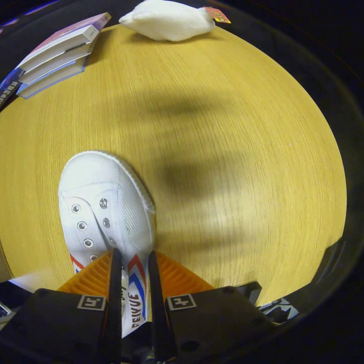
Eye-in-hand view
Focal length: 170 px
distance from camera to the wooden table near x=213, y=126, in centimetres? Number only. 17.2
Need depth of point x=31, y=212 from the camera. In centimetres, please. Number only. 17.0
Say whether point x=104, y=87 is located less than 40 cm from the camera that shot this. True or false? True
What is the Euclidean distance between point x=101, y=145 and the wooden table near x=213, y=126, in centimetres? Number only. 13.1
